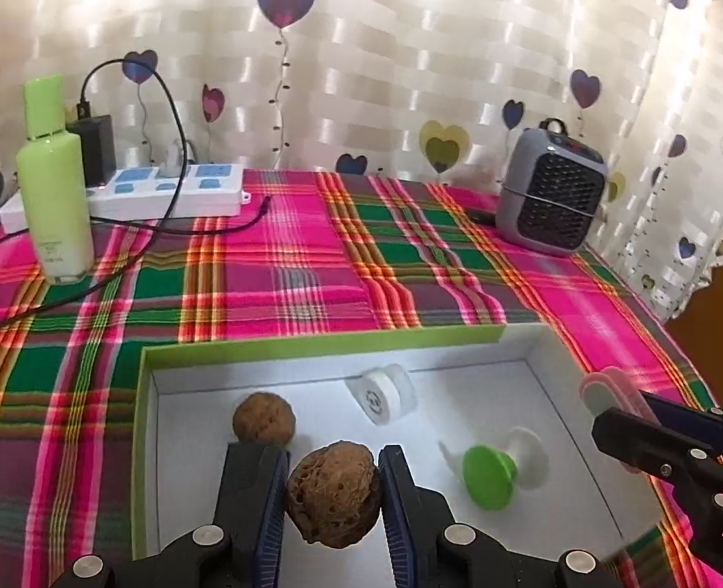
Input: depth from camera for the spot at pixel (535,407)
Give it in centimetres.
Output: It's roughly 22.9 cm from the lens.
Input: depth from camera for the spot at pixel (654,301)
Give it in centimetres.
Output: It's roughly 77.5 cm from the lens.
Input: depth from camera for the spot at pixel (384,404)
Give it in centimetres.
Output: It's roughly 18.5 cm from the lens.
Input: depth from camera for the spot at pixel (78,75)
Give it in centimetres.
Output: It's roughly 34.0 cm from the lens.
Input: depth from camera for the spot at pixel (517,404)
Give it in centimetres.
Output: It's roughly 22.8 cm from the lens.
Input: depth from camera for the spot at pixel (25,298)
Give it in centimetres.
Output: It's roughly 21.7 cm from the lens.
